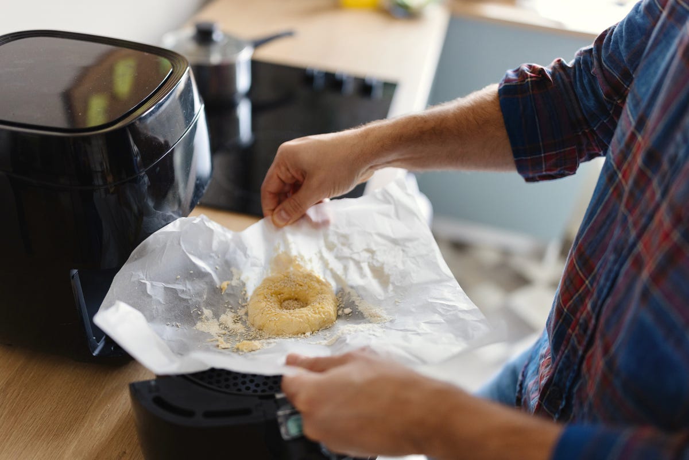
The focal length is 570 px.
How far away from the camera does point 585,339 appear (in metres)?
0.68

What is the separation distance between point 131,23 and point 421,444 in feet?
4.15

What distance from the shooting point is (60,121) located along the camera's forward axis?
620 millimetres

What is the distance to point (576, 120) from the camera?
0.89 m

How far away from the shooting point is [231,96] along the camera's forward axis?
1.37m

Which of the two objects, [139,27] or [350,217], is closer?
[350,217]

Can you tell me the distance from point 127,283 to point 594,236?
57 centimetres

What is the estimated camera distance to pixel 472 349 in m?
0.65

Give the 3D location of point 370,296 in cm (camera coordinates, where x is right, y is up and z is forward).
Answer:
(4, -10, 83)

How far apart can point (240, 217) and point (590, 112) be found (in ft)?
1.99

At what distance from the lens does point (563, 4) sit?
211cm

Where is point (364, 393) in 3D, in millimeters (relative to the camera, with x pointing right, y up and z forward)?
(19, -153, 539)

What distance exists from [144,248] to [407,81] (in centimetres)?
97

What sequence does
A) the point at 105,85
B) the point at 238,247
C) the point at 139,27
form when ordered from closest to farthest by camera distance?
the point at 105,85 < the point at 238,247 < the point at 139,27

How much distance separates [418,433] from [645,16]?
61cm

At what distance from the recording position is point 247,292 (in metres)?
0.83

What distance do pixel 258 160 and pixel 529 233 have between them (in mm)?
1573

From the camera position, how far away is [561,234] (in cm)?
240

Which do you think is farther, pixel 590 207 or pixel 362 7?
pixel 362 7

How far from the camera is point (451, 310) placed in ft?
2.43

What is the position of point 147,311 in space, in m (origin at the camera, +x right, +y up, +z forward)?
(-0.24, -0.10, 0.71)

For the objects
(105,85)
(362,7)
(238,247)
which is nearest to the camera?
(105,85)
